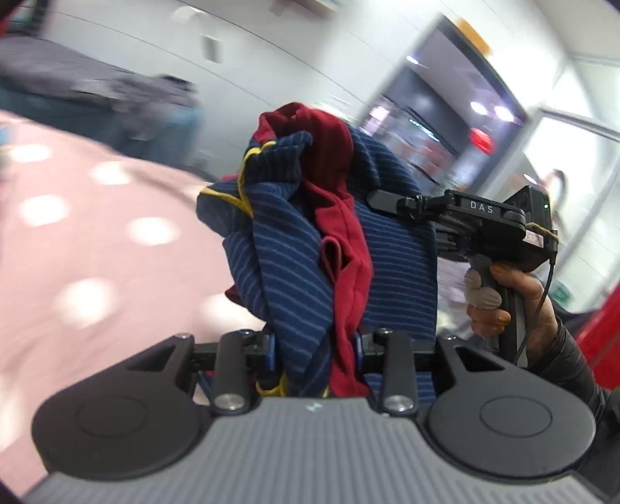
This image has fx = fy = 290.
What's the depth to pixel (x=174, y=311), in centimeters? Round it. 32
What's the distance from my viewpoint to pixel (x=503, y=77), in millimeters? 1529
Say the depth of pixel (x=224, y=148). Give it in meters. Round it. 1.52
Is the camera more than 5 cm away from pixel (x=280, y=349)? Yes.
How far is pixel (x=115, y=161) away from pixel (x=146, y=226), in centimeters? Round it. 21
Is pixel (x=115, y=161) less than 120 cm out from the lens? Yes.
